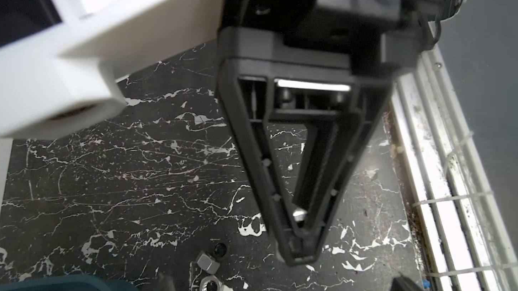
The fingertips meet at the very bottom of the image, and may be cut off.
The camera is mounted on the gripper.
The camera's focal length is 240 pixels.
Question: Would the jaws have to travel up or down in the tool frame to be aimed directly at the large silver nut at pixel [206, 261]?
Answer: Down.

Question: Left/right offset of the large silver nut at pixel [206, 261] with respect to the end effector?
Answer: 0.082 m to the left.

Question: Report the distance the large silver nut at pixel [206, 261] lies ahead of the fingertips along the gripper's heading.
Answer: 0.118 m.

